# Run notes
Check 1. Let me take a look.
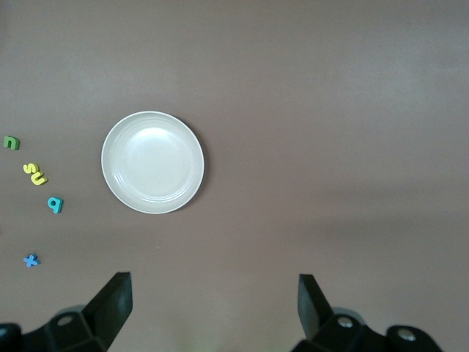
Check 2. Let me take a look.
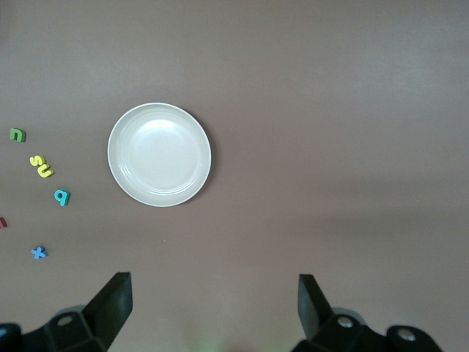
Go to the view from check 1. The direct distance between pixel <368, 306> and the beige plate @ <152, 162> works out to 55.1cm.
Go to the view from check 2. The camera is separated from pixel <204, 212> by 58.1cm.
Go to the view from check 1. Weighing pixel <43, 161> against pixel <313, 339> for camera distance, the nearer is pixel <313, 339>.
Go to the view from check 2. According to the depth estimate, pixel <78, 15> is 51.2cm from the camera.
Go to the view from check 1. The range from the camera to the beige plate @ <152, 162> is 56.0cm.
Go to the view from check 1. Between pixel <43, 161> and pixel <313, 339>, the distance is 64.0cm.
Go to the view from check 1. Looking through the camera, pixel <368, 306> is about 61.0cm away.
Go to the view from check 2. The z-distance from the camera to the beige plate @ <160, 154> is 55.4cm.
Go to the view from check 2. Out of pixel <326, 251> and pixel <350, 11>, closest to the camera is pixel <350, 11>.
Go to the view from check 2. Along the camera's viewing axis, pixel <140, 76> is 53.0cm out.
